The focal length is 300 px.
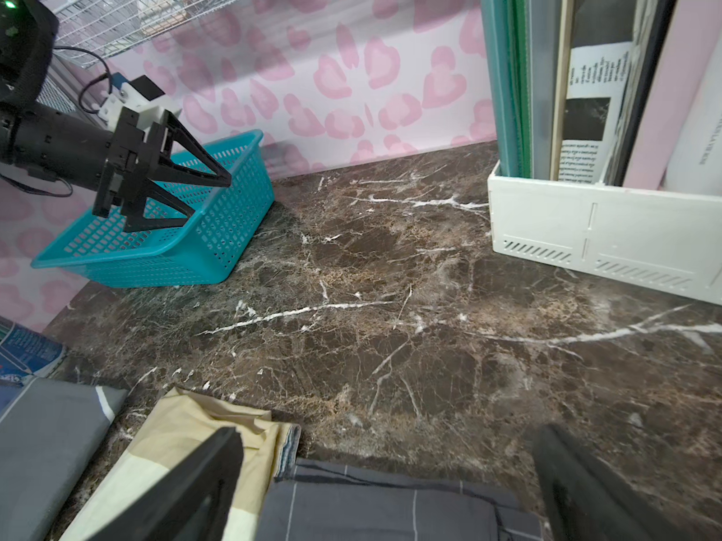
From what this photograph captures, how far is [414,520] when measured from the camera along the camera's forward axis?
0.689ft

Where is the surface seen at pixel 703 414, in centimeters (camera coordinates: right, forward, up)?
(22.4, 18.0, -8.7)

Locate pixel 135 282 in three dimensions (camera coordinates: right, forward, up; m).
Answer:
(-0.360, 0.517, -0.018)

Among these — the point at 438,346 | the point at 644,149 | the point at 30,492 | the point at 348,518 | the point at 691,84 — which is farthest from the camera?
the point at 30,492

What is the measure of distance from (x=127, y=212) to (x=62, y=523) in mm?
309

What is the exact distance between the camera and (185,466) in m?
0.078

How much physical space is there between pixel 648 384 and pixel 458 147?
14.63 inches

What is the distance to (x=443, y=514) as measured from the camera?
20.5 centimetres

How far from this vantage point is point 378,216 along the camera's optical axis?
1.429 feet

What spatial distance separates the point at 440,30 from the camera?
403 mm

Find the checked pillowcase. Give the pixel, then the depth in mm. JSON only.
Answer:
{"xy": [376, 506], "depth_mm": 225}

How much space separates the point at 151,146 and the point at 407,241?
0.281 meters

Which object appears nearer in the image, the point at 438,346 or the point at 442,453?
the point at 442,453

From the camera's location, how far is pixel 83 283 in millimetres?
701

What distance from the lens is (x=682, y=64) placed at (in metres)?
0.149

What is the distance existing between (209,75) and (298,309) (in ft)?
1.497

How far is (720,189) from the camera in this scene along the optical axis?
0.213 meters

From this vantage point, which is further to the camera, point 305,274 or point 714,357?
point 305,274
